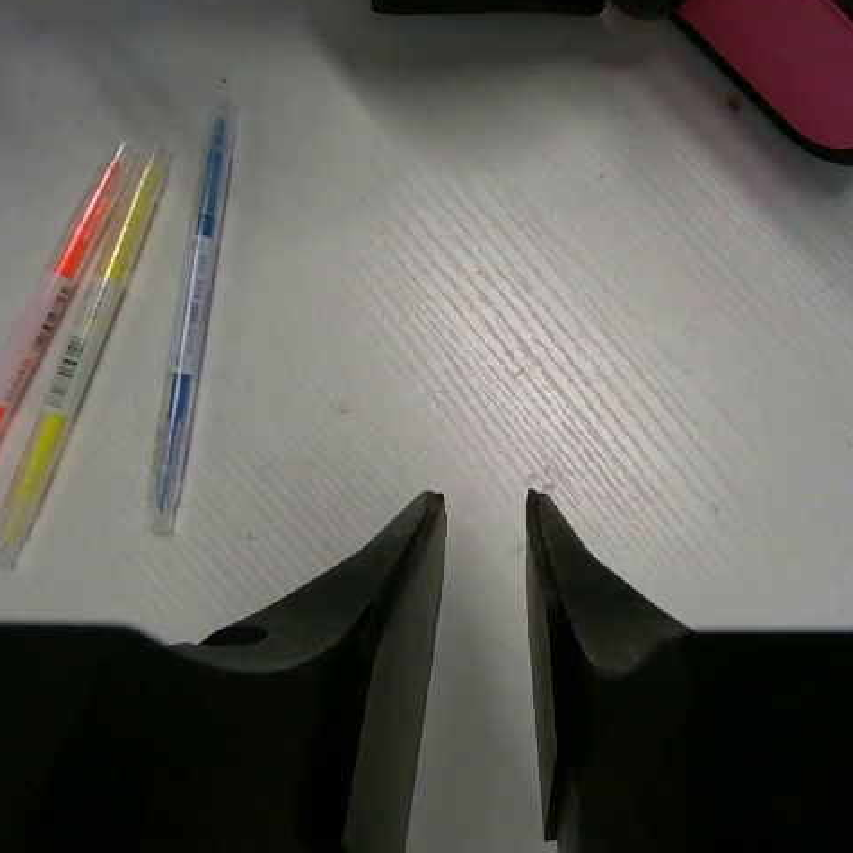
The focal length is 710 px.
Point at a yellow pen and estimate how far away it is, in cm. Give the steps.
Position in the image: (140, 196)
Edge pixels: (0, 564), (159, 147)
Size in the image = sqrt((159 - 0)^2 + (564 - 147)^2) = 446 px
Physical size ≈ 15.4 cm
Depth = focal length * physical size / size in the image = 710 * 15.4 / 446 = 24.5 cm
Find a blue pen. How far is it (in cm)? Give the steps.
Position in the image: (187, 340)
Edge pixels: (158, 534), (224, 106)
Size in the image = sqrt((224 - 158)^2 + (534 - 106)^2) = 433 px
Physical size ≈ 15.4 cm
Depth = focal length * physical size / size in the image = 710 * 15.4 / 433 = 25.3 cm
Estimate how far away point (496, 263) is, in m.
0.249
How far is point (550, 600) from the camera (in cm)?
9.4
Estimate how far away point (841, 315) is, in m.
0.251
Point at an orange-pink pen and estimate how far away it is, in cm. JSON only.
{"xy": [49, 304], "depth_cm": 24.2}
